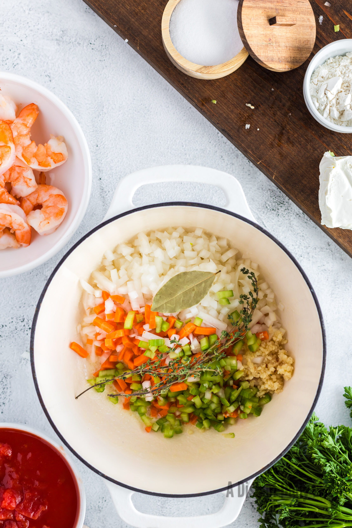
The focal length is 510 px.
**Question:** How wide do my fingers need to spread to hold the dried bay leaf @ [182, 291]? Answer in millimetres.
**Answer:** 31

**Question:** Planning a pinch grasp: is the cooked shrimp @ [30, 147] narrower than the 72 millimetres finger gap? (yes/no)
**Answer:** yes

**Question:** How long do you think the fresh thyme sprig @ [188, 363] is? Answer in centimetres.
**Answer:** 18

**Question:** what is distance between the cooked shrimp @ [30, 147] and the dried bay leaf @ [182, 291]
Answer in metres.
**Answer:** 0.20

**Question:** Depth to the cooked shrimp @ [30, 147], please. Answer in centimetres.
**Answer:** 48

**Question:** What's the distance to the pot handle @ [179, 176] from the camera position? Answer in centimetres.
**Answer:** 44

